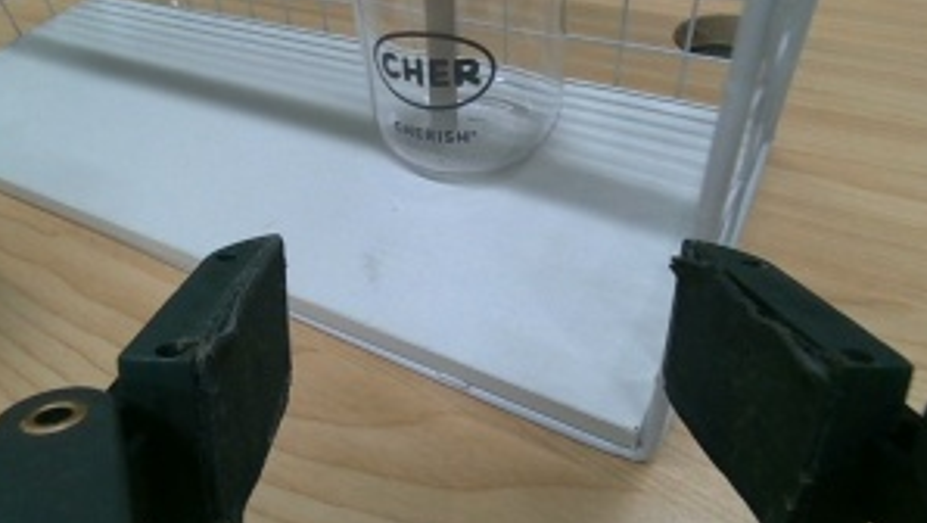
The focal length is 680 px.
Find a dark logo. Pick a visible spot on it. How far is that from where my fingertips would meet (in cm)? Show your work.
Where the fingertips would meet: pixel (478, 303), depth: about 11.2 cm
Dark logo: pixel (433, 66), depth: about 20.9 cm
Ahead = object depth - fingertip depth = 20.9 - 11.2 = 9.7 cm
Right of the fingertips: about -0.6 cm
Down from the fingertips: about -6.7 cm
Distance = sqrt(ahead^2 + right^2 + down^2) = sqrt(9.7^2 + (-0.6)^2 + (-6.7)^2) = 11.8 cm
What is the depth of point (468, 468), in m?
0.188
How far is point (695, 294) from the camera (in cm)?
9.3
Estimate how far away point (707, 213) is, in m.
0.101
